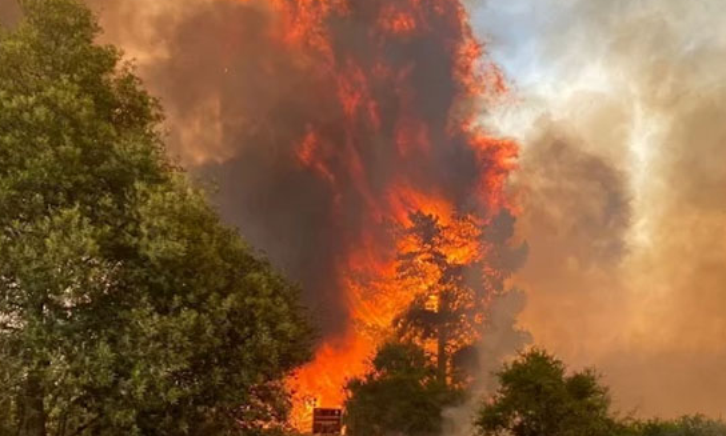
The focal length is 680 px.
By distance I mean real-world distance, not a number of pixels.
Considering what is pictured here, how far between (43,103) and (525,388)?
23228 mm

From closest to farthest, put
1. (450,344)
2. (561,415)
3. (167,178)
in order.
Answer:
(167,178) → (561,415) → (450,344)

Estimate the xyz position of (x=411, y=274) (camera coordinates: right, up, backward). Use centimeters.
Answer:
(469, -541, -6537)

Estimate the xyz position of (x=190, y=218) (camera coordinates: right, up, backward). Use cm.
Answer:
(-429, -1, -1693)

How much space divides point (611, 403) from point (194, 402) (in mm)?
22142

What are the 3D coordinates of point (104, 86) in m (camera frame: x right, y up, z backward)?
(-7.39, 3.77, -19.63)

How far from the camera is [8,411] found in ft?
51.5

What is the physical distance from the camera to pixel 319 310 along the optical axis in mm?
23823

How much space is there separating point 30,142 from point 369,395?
133 ft

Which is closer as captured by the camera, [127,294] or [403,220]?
[127,294]

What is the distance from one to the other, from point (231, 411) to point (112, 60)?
34.2 feet

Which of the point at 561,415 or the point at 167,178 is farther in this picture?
the point at 561,415

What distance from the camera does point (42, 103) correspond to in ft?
53.9

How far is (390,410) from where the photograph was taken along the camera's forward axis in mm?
51753

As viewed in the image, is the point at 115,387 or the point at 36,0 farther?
the point at 36,0

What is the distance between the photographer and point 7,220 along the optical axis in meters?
15.9

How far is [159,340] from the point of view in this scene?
1533cm

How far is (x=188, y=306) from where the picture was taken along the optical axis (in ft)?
54.6

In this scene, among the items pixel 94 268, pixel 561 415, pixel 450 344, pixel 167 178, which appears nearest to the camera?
pixel 94 268

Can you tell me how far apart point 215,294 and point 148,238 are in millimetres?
2074

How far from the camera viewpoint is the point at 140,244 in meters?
15.5

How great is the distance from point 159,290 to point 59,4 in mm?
8831

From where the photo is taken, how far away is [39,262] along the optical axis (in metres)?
14.8
